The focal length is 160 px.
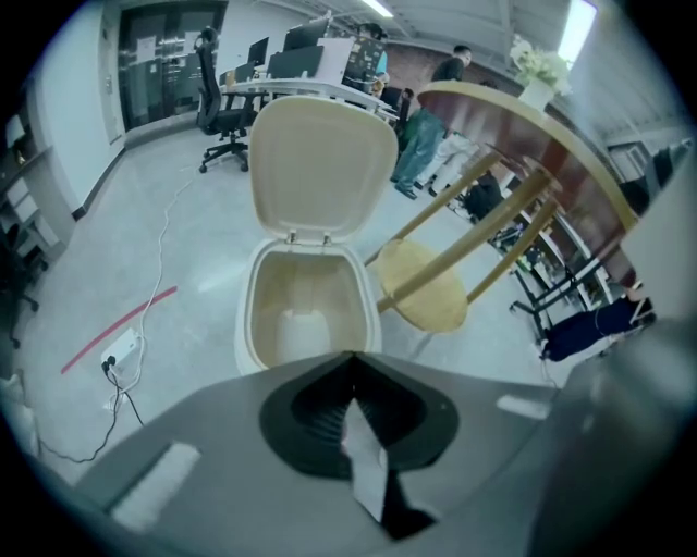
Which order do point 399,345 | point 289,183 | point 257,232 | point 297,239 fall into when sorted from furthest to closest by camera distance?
point 257,232 → point 399,345 → point 297,239 → point 289,183

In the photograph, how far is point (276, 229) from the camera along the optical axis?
274 millimetres

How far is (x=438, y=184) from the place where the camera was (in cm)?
205.0

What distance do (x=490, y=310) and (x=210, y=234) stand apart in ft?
6.116

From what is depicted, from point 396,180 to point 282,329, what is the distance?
1.981 meters

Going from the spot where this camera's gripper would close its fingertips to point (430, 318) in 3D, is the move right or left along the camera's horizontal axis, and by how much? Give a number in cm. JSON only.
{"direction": "right", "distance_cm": 22.7}

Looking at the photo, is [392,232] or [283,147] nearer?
[283,147]

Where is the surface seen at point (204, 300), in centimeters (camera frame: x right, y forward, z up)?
(-57.3, 52.0, -12.0)

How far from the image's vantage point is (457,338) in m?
0.762

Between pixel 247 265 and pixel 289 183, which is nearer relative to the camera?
pixel 289 183

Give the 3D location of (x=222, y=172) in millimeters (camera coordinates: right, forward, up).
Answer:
(-1047, 1038, 814)

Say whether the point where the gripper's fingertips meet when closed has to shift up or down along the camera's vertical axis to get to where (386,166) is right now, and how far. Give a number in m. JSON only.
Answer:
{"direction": "up", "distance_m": 0.191}

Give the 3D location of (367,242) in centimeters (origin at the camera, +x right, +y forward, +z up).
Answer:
(11.2, 100.0, 17.7)

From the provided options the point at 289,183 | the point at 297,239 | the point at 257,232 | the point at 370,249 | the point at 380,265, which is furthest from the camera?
the point at 370,249

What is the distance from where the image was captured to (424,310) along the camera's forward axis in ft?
1.462

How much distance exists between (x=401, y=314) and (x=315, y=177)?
379 mm

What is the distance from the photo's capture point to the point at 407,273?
517 mm

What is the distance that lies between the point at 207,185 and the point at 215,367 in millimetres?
1218

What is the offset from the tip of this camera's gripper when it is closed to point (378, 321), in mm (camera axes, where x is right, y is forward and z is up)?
(38, 141, -27)

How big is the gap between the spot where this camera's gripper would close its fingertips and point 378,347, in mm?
135

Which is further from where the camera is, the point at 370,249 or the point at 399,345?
the point at 370,249

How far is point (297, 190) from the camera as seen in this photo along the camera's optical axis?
21.8cm

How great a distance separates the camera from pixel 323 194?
231 mm

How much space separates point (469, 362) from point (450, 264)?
78.0cm

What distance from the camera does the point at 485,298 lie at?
1.054 metres

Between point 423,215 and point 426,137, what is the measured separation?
1530 mm

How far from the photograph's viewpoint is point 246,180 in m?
1.049
